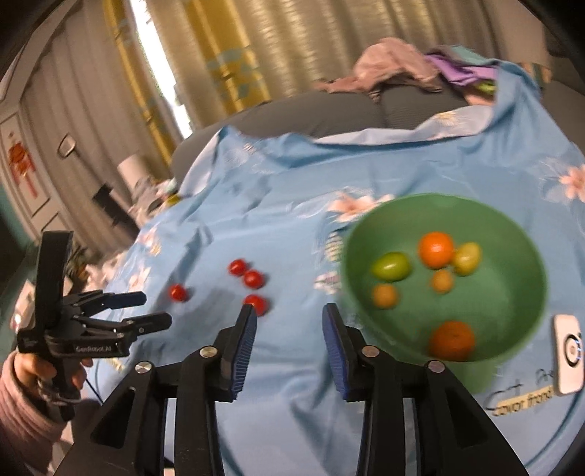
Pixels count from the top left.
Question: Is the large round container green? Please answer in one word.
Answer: Yes

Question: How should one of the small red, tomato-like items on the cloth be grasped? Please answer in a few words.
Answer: Gently, without squeezing it.

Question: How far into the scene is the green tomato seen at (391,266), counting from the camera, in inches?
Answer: Roughly 9.0 inches

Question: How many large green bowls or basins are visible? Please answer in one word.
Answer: One

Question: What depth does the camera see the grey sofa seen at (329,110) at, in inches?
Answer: Roughly 21.2 inches

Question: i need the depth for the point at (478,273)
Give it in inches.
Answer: Roughly 7.6 inches

